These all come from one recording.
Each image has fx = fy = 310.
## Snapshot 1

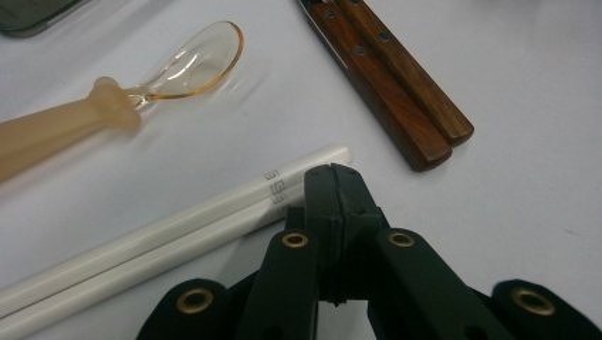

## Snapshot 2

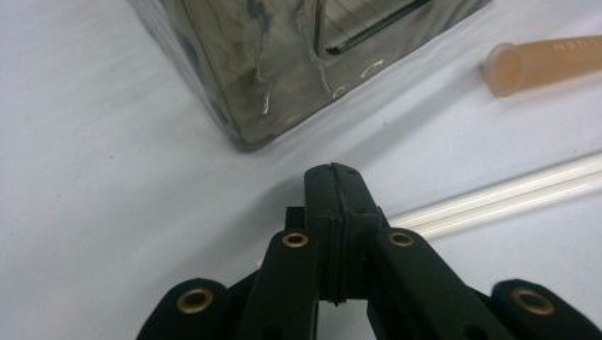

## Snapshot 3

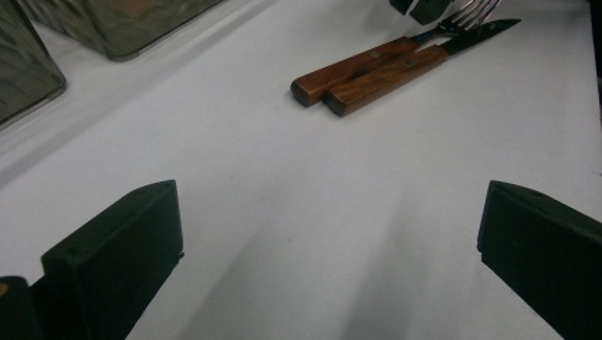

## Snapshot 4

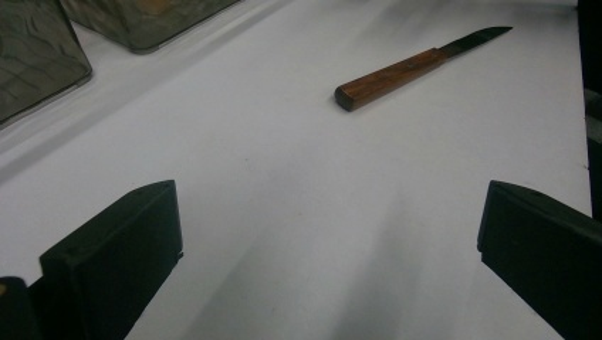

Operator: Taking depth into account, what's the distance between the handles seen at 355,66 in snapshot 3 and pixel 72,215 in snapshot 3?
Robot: 6.5 inches
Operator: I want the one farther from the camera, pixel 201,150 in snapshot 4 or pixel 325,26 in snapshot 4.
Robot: Pixel 325,26 in snapshot 4
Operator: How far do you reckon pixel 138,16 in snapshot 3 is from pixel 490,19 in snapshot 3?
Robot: 11.0 inches
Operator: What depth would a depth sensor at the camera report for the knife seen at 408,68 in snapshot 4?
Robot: 8.3 inches
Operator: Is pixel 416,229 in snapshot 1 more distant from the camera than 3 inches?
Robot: Yes
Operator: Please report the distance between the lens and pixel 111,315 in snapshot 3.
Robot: 2.4 inches
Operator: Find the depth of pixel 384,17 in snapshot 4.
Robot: 10.9 inches
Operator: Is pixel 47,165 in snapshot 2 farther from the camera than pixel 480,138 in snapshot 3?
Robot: No
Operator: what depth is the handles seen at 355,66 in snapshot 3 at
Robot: 7.5 inches
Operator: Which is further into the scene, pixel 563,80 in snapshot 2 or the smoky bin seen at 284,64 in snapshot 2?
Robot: Pixel 563,80 in snapshot 2
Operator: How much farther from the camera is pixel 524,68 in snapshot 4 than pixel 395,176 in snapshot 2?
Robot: 5.1 inches
